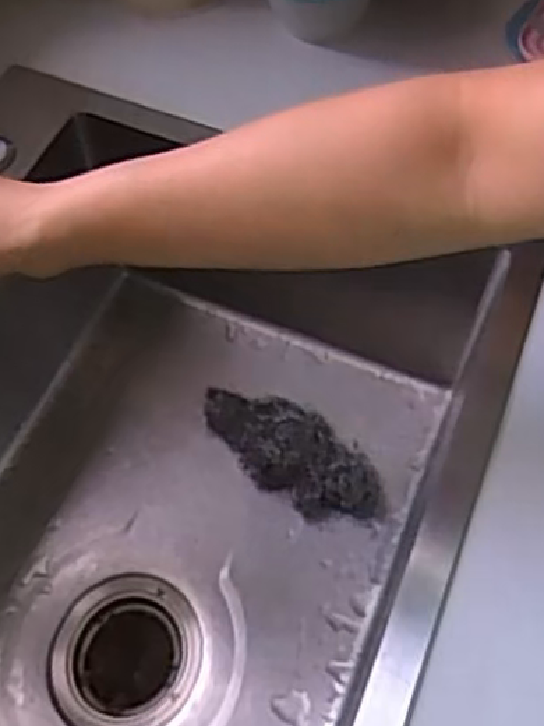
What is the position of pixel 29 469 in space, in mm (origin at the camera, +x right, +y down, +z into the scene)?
(-200, 83, 805)

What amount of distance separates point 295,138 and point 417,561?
267 mm

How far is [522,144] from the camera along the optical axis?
0.33 metres

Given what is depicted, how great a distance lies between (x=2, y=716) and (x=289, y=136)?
513mm

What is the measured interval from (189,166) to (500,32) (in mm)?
473

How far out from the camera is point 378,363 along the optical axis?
0.82 m

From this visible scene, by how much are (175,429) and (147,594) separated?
0.13 m

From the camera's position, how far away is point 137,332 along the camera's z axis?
2.722 feet

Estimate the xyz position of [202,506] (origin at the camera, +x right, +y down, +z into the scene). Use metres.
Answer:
(-0.054, 0.110, 0.779)

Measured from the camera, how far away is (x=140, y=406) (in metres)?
0.82

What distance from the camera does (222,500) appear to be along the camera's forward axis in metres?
0.78

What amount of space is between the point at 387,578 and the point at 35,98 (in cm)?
46.3

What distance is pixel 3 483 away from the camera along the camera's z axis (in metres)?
0.80

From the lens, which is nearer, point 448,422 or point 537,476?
point 537,476

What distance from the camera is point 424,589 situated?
0.53 m

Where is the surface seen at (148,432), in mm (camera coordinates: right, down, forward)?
(-104, 53, 810)

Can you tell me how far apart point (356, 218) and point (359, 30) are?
1.391 feet

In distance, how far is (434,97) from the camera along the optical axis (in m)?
0.36

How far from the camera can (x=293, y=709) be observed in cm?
70.2
